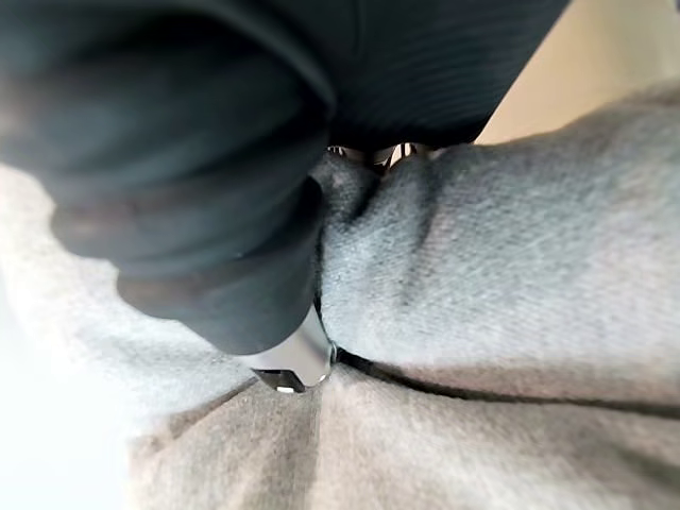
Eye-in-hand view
- Does the gap between the lens and the spot at pixel (358, 64) exceed 14 centimeters? Answer in JSON.
- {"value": false}
- What distance separates the spot at pixel (358, 64) from the spot at pixel (547, 271)? I need it in cm. Round it. Answer in JSON.
- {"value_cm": 6}
- distance camera the spot at pixel (509, 288)
I need it in cm. Round it. Answer in JSON.
- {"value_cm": 7}
- Please report the distance between the lens and the spot at pixel (547, 271). I need it in cm. Round it. Answer in JSON.
- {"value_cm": 7}
